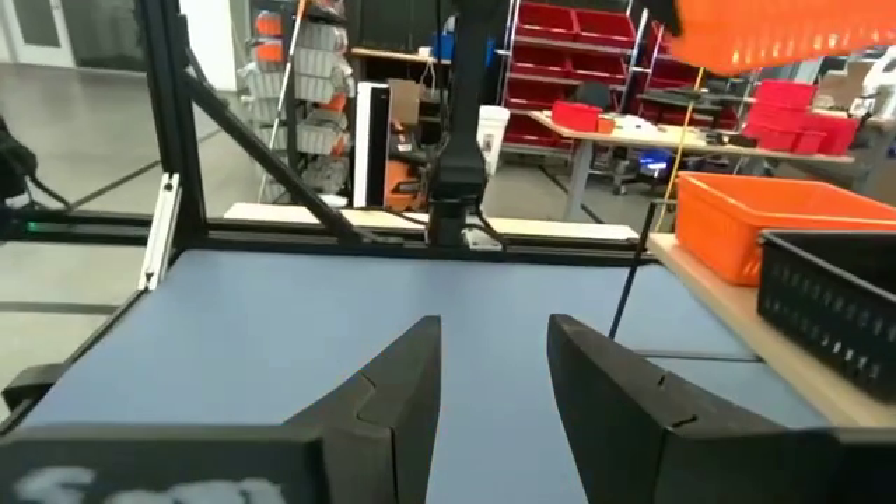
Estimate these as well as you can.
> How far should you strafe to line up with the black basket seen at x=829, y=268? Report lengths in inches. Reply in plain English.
Compared with the fingertips, the black basket seen at x=829, y=268 sits off to the side by 7.6 in right.
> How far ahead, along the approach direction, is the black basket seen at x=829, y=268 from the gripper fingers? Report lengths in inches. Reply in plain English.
Depth-wise, along the approach, the black basket seen at x=829, y=268 lies in front of the fingers by 5.1 in.
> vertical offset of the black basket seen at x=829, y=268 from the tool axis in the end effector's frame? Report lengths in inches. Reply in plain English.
The up/down offset of the black basket seen at x=829, y=268 from the tool axis, in the gripper's own frame, is 1.4 in down.
